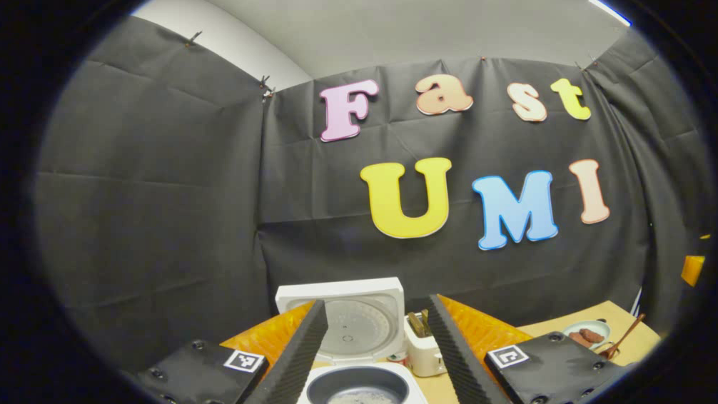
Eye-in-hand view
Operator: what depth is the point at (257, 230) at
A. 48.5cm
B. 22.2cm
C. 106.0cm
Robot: C.
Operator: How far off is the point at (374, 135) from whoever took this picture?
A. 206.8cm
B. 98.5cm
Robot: B.
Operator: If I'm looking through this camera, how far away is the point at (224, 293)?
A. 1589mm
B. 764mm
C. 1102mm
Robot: B.
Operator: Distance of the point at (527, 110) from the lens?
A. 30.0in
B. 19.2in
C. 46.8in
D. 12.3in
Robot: A.
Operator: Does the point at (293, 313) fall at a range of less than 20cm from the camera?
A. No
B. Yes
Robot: B.
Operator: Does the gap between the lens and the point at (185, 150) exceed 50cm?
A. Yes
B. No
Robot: A.
